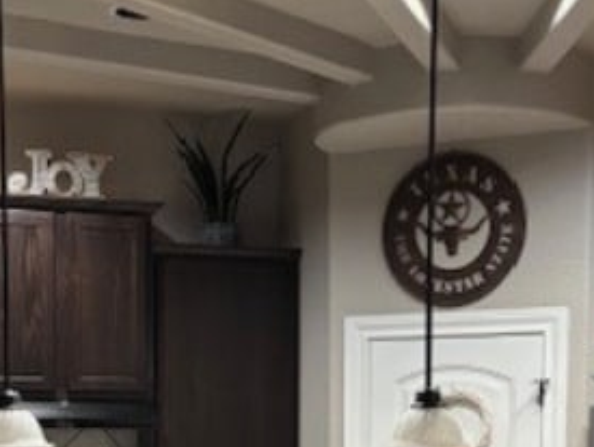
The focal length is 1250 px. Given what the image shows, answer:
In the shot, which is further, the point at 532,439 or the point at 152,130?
the point at 152,130

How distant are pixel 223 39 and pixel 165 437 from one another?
72.1 inches

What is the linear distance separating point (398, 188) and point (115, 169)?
1344 millimetres

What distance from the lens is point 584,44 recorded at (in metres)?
4.66

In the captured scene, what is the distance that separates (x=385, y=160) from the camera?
5.23m

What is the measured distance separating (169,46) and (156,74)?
116mm

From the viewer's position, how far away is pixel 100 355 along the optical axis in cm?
518

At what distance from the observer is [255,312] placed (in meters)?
5.47

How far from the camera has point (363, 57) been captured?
4762mm

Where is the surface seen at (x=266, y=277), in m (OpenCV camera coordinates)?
(-0.13, 0.24, 5.51)

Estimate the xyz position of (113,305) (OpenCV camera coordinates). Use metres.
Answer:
(-0.77, 0.34, 5.22)

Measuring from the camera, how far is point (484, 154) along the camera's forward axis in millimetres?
5025

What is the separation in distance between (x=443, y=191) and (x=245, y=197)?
3.61 ft

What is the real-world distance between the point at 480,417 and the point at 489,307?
44 centimetres

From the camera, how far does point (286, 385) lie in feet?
18.0

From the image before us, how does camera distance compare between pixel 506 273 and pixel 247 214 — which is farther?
pixel 247 214

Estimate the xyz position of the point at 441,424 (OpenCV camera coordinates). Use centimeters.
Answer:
(32, 44, 270)

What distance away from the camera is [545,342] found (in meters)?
4.82

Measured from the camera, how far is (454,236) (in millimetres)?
5064

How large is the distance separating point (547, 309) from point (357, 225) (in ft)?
2.98
